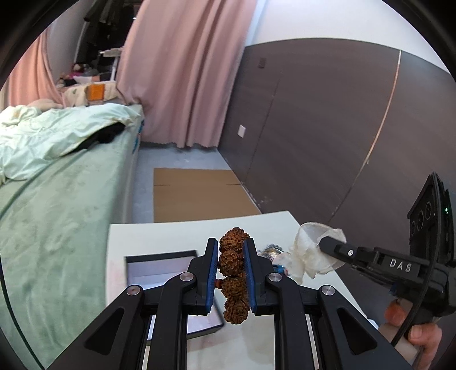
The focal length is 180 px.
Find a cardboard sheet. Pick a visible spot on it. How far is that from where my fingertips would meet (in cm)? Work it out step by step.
Where the fingertips would meet: at (229, 243), depth ≈ 13.1 cm
Cardboard sheet: at (184, 194), depth ≈ 115.1 cm
Forward = object depth - fingertip depth = 115.1 - 13.1 = 102.0 cm
Right of the fingertips ≈ -30.2 cm
Down from the fingertips ≈ -5.8 cm
Total distance = sqrt(forward^2 + right^2 + down^2) = sqrt(102.0^2 + (-30.2)^2 + (-5.8)^2) = 106.5 cm
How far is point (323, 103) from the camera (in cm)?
68.3
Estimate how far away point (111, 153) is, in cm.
51.7
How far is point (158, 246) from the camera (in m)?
0.292
